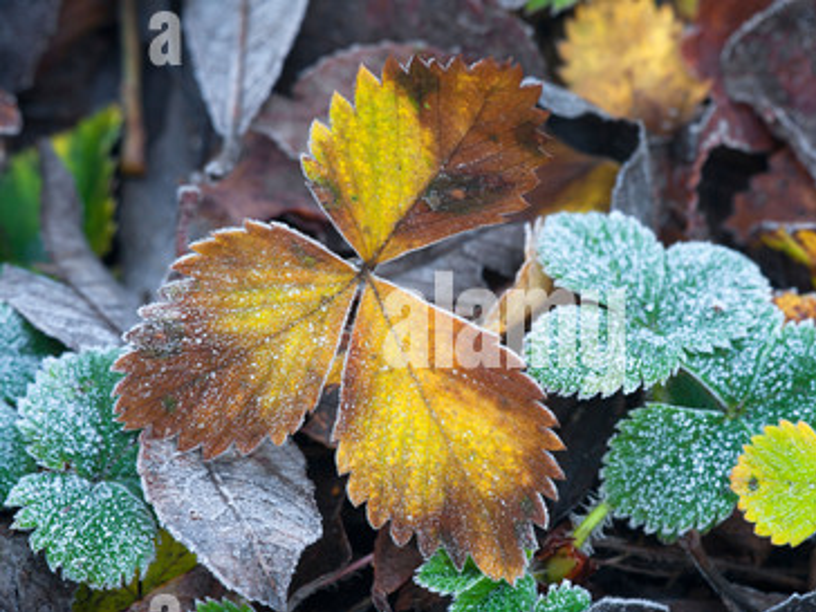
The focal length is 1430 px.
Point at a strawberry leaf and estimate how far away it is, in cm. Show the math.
Position in the image: (635, 303)
Endpoints: (536, 321), (767, 283)
Size in the image = √((767 - 536)² + (321 - 283)²) = 234 px
True size ≈ 2.8 cm
Distance from the camera = focal length · true size / size in the image = 1430 · 2.8 / 234 = 17.1 cm
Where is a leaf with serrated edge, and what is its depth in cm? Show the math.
Position in the image: (442, 433)
Endpoints: (368, 281), (516, 577)
Size in the image = √((516 - 368)² + (577 - 281)²) = 331 px
True size ≈ 3.7 cm
Distance from the camera = focal length · true size / size in the image = 1430 · 3.7 / 331 = 16.0 cm
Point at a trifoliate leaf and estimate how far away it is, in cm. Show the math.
Position in the image: (395, 368)
Endpoints: (373, 525), (395, 63)
Size in the image = √((395 - 373)² + (525 - 63)²) = 463 px
True size ≈ 5.2 cm
Distance from the camera = focal length · true size / size in the image = 1430 · 5.2 / 463 = 16.1 cm
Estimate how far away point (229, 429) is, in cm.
15.8
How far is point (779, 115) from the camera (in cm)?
20.6
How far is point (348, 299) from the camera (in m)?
0.163
